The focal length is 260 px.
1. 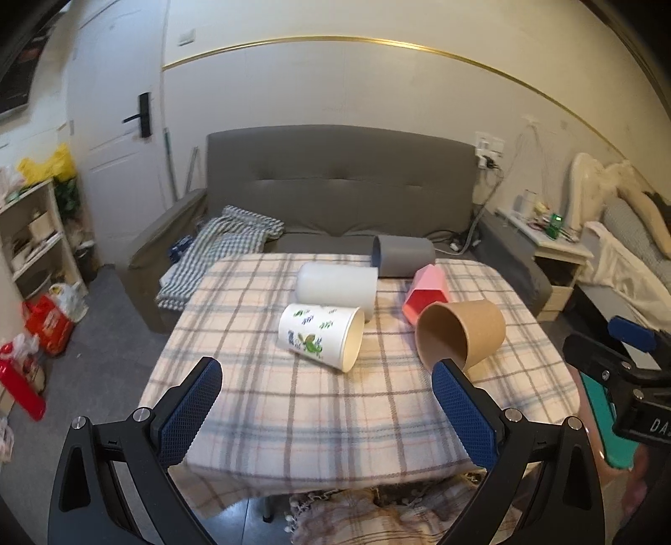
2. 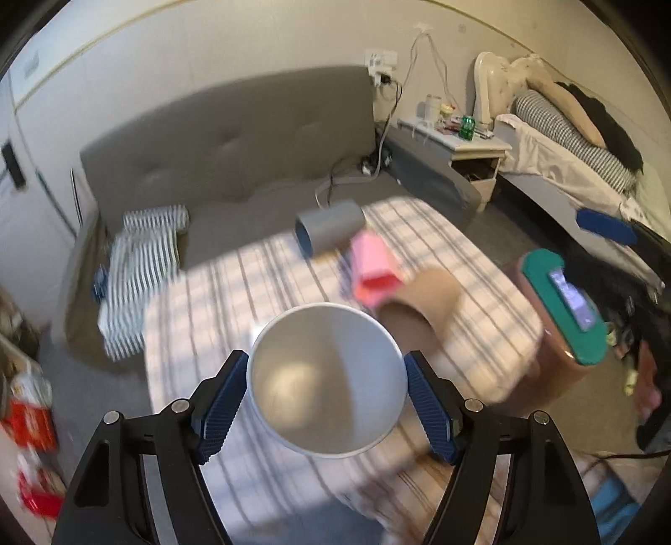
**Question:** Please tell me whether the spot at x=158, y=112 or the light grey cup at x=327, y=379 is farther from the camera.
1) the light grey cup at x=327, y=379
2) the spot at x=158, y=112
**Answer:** 2) the spot at x=158, y=112

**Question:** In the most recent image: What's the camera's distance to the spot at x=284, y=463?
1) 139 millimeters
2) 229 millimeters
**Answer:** 2) 229 millimeters

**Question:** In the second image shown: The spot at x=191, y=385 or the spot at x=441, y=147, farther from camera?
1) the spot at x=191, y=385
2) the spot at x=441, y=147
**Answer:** 2) the spot at x=441, y=147

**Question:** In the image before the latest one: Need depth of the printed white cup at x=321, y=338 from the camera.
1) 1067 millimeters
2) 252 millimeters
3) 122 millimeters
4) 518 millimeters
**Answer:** 2) 252 millimeters

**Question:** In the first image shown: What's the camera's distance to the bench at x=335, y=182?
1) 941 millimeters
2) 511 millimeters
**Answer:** 1) 941 millimeters

